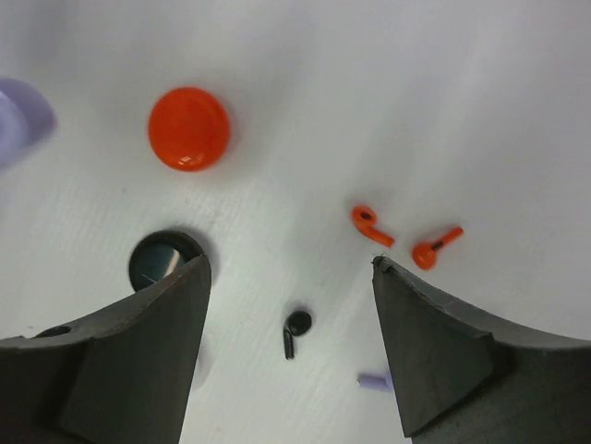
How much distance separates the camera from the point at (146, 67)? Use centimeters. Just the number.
22.3
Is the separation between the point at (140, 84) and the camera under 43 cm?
yes
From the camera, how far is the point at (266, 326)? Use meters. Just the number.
0.229
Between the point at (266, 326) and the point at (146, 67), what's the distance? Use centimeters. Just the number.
17.8
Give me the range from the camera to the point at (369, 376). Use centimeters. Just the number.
22.4
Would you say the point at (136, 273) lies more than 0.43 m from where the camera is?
no
